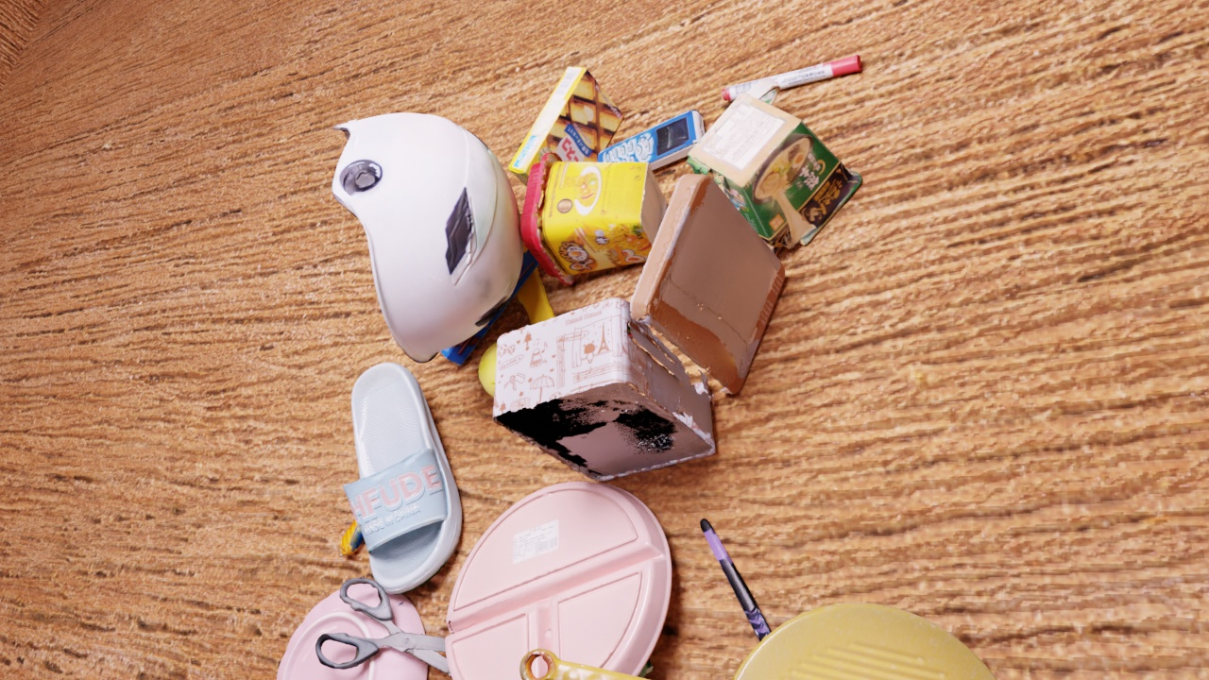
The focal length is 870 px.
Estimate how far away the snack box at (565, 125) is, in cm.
97.6
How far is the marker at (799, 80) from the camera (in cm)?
89.2
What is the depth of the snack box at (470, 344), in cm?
97.7
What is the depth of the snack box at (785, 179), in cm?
80.1
